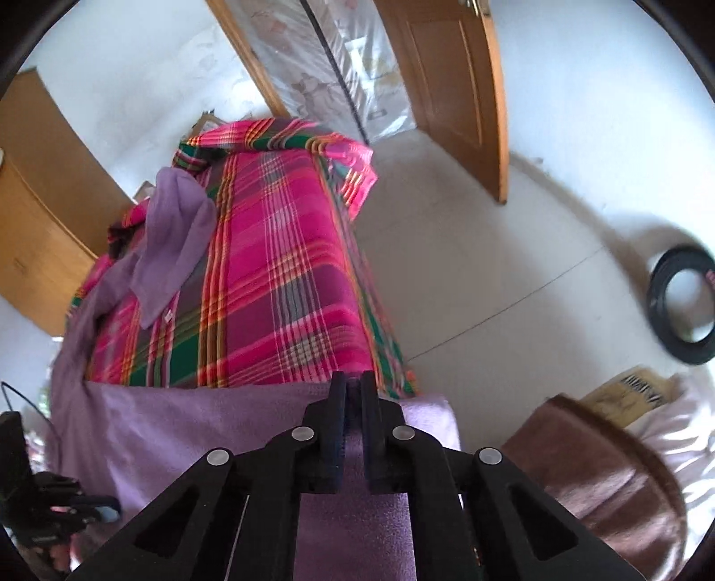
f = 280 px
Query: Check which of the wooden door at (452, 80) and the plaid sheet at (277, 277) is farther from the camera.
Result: the wooden door
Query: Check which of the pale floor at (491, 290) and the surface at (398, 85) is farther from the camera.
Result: the surface at (398, 85)
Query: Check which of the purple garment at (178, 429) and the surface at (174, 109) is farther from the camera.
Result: the surface at (174, 109)
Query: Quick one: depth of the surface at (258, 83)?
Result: about 96.3 centimeters
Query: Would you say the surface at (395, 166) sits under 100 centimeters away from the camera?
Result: no
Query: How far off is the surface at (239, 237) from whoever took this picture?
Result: about 24.1 centimeters
